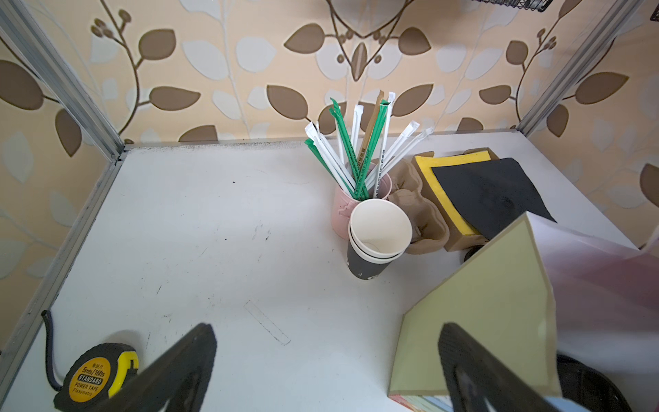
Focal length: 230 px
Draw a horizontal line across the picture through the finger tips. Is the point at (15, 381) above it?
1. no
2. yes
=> 1
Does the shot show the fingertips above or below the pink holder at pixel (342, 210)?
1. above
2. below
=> 2
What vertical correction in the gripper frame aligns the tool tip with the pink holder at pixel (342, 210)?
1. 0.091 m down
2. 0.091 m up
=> 1
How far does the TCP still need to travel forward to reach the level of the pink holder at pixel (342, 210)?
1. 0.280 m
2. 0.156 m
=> 1
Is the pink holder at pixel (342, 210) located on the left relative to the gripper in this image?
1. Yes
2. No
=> 2
